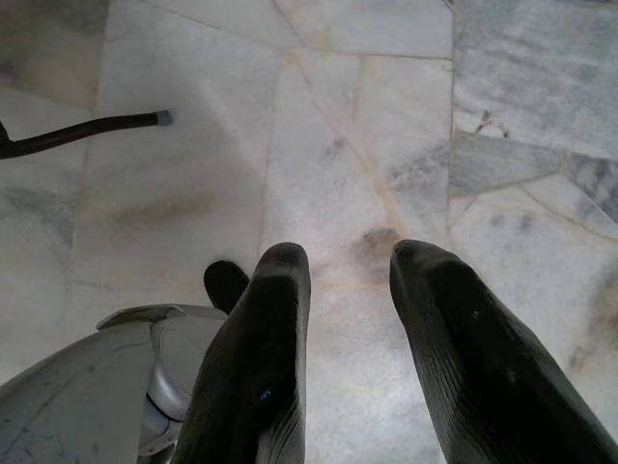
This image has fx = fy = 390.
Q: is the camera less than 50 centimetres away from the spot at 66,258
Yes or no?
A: No.
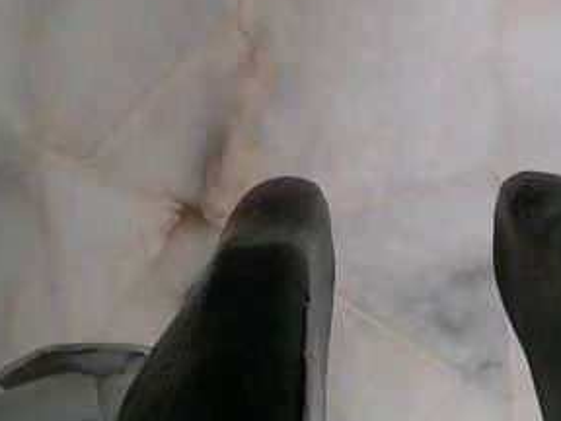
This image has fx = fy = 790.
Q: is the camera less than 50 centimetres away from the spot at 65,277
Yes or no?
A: No.
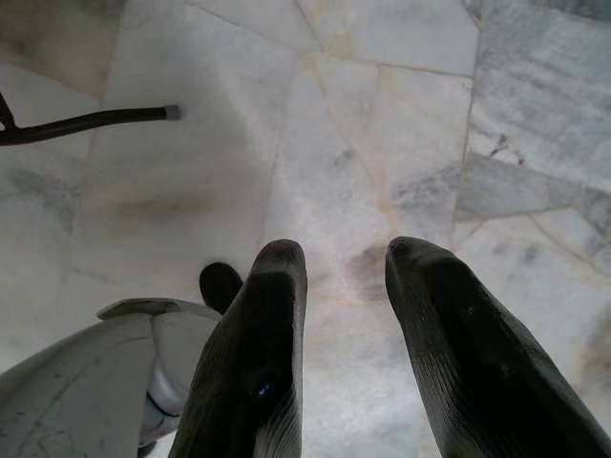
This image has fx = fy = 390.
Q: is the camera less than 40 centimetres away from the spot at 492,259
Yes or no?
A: No.
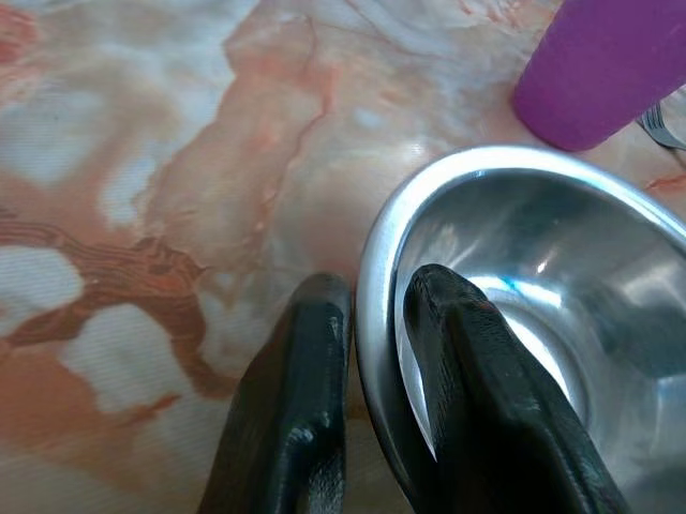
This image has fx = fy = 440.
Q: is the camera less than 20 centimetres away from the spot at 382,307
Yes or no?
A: Yes.
